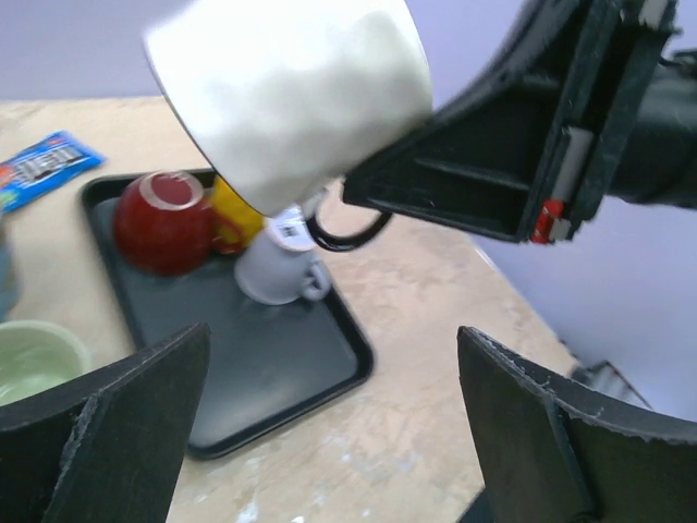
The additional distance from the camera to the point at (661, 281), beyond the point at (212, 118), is 19.2 inches.
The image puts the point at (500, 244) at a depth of 31.3 inches.
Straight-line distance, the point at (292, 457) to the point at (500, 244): 21.8 inches.
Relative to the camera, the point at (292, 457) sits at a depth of 16.4 inches.
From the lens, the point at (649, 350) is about 26.4 inches away.
